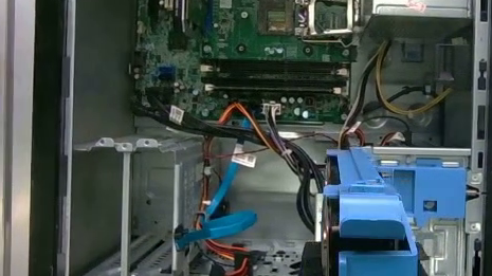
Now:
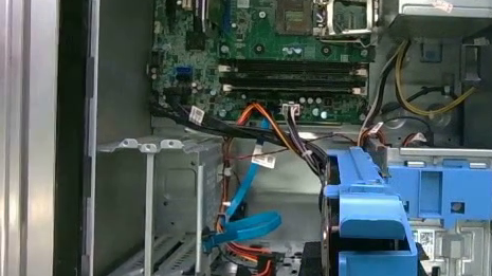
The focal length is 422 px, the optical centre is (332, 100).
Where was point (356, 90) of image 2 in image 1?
[336, 90]
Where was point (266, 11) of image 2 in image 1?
[248, 11]
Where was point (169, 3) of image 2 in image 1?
[152, 3]
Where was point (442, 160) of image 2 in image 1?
[415, 159]
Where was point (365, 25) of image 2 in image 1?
[346, 25]
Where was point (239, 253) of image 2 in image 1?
[218, 251]
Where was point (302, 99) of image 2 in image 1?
[283, 99]
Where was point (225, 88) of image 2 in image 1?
[208, 87]
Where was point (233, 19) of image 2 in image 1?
[215, 19]
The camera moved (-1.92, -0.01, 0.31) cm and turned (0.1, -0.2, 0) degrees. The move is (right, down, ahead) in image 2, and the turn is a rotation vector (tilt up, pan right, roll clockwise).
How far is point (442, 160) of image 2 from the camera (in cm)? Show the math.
In image 1: (415, 159)
Lens distortion: small
Corrected for the turn = (415, 159) rotated by (-0.1, 0.2, 0) degrees = (417, 160)
Parallax in x = 417 - 442 = -25 px
Pixels from centre = 417 - 332 = 85 px
Depth = (focal length · move right - pixels from centre · move ahead) / parallax = (422 · (-1.92) - 85 · 0.31) / (-25) = (-810.24 - 26.35) / (-25) = -836.59 / (-25) = 33.5 cm
